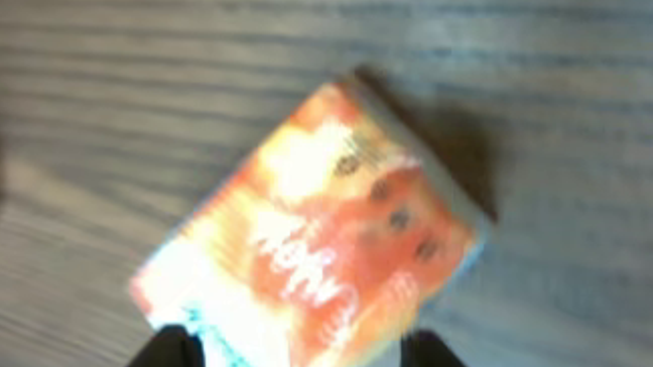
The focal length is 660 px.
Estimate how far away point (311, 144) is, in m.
0.139
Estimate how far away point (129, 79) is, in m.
0.182
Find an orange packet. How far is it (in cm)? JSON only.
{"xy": [297, 273], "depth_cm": 14.3}
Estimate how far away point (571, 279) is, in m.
0.154
